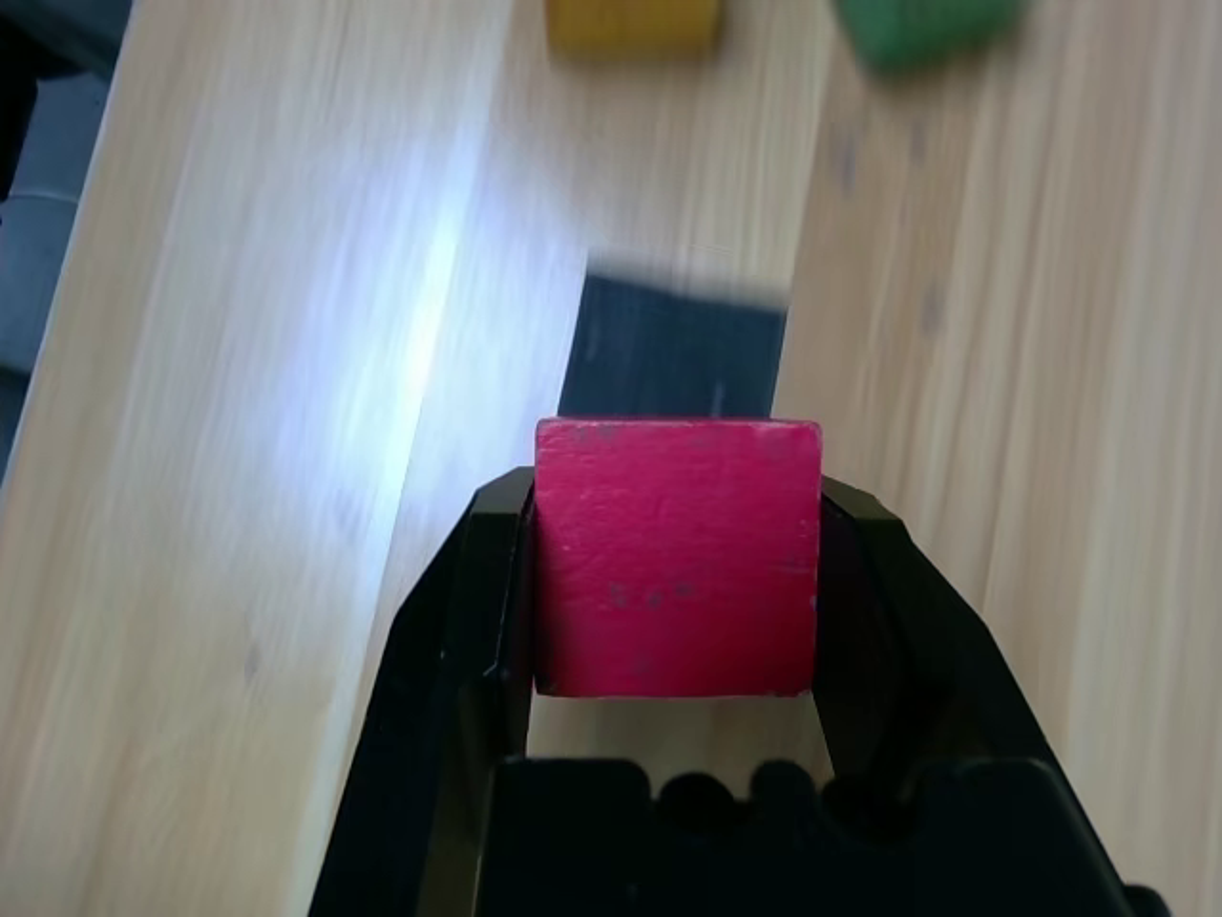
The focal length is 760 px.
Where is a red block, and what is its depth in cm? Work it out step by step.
Position in the image: (678, 554)
Edges: (677, 421), (677, 696)
Span in pixels = 696 − 421 = 275 px
Real span ≈ 3.9 cm
Depth = focal length × real span / span in pixels = 760 × 3.9 / 275 = 10.8 cm
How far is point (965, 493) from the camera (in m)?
0.17
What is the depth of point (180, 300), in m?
0.18
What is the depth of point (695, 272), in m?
0.18
